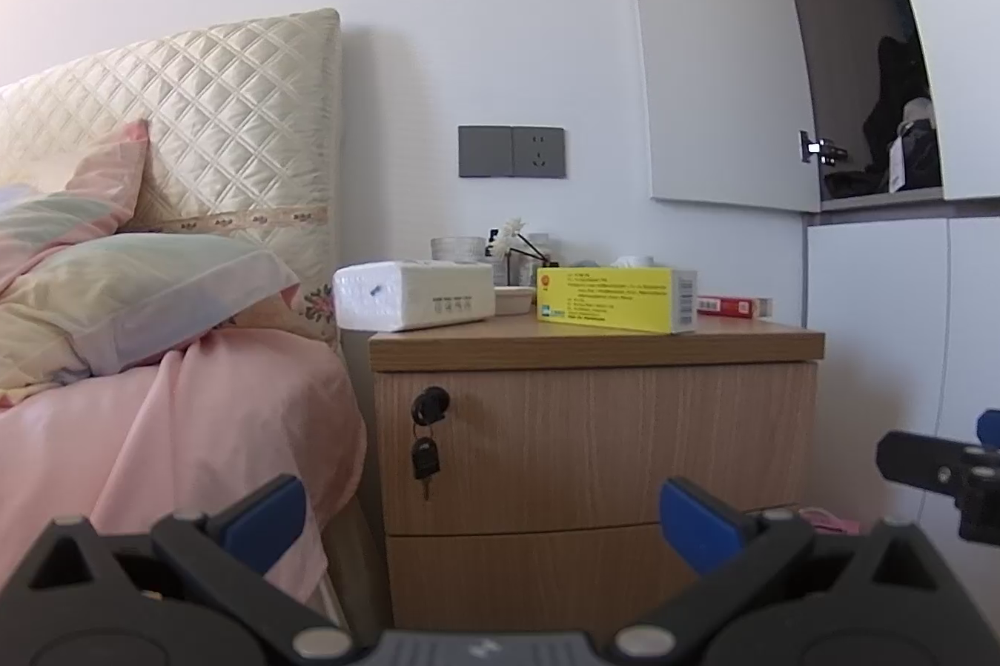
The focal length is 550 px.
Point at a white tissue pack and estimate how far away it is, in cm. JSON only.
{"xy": [379, 297], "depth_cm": 46.1}
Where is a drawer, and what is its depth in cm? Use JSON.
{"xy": [544, 450], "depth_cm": 44.1}
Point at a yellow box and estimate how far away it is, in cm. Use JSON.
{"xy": [651, 300], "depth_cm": 43.0}
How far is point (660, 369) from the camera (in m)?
0.435
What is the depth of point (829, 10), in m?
0.799
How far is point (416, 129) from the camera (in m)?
0.821
